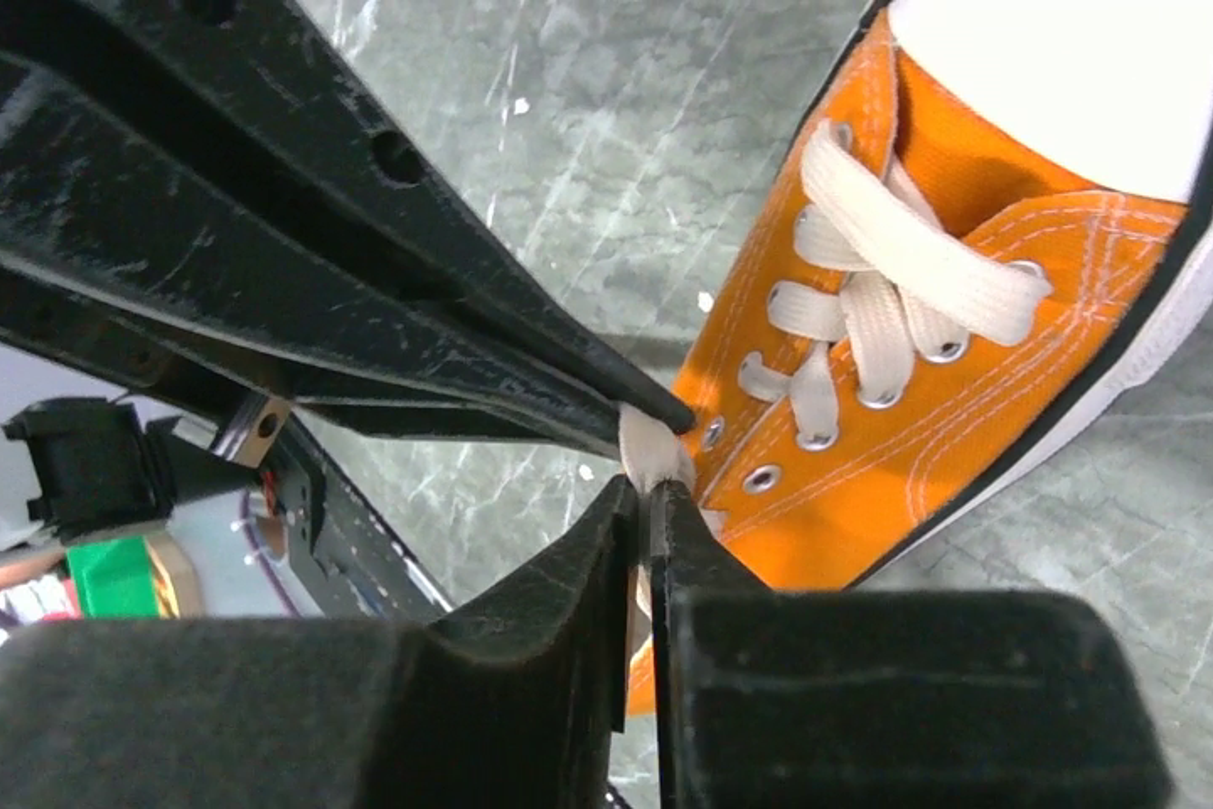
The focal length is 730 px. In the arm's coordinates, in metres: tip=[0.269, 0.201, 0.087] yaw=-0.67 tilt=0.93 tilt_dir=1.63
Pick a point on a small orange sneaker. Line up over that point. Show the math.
Small orange sneaker: pixel (1018, 201)
Where the gripper would land: (848, 419)
Error right in the image ≈ 0.054 m
Error up in the image ≈ 0.058 m
Image right, in the arm's axes = (cos(yaw), sin(yaw)) = (cos(-0.67), sin(-0.67)) = (0.784, -0.621)
Image up, in the arm's axes = (-sin(yaw), cos(yaw)) = (0.621, 0.784)
Move = error right × image right + error up × image up = 0.054 × (0.784, -0.621) + 0.058 × (0.621, 0.784) = (0.078, 0.012) m
Goal = tip + move = (0.269, 0.201) + (0.078, 0.012) = (0.347, 0.213) m
Distance to move = √(0.078² + 0.012²) = 0.079 m
Lined up before moving (within 0.02 m)? 0.079 ≥ 0.02, so no
